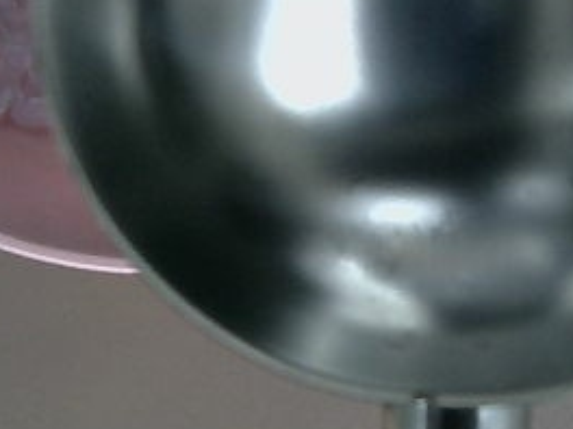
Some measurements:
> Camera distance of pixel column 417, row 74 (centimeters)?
12.5
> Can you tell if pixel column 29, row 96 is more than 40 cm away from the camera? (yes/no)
No.
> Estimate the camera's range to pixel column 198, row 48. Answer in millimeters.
128
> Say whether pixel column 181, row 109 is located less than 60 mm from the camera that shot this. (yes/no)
No.
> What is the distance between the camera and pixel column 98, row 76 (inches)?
5.0
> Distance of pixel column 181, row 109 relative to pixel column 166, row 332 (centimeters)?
19.1
